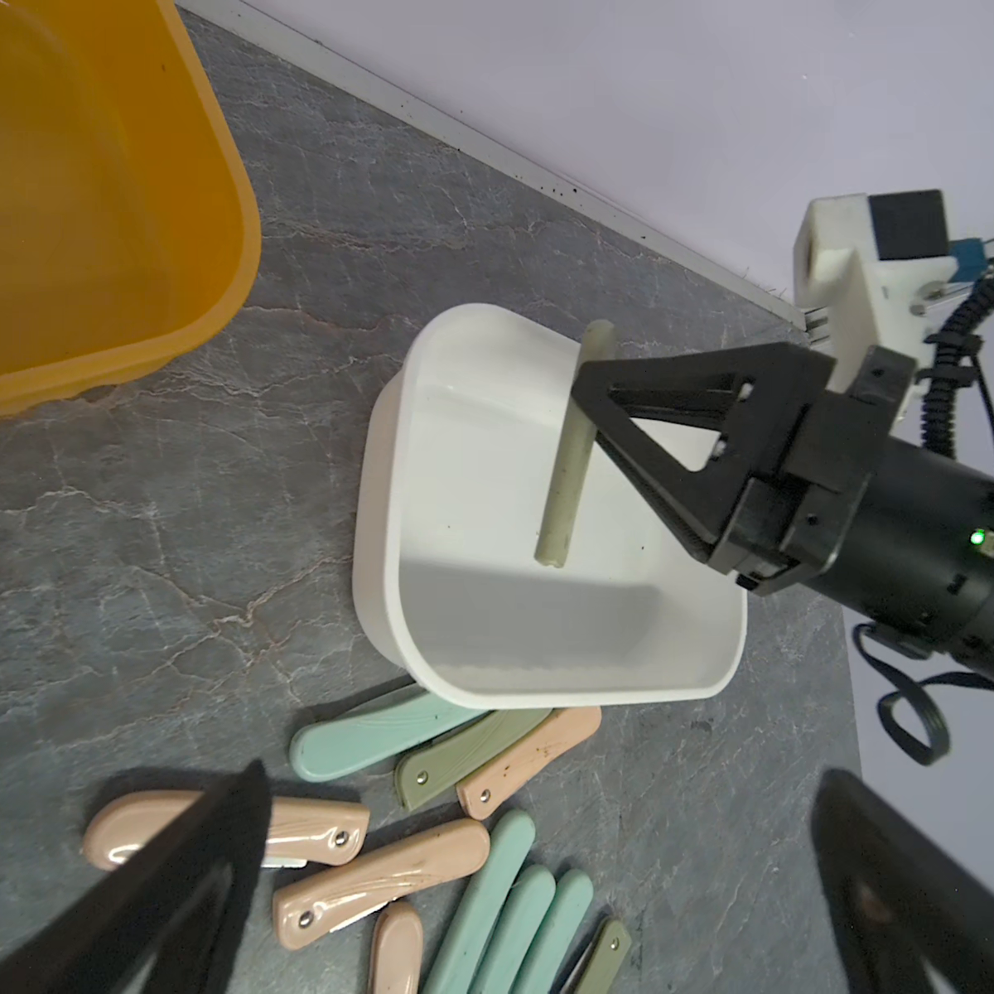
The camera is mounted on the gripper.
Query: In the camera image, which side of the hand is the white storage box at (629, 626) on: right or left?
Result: Right
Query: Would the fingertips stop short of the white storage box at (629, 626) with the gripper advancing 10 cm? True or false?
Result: True
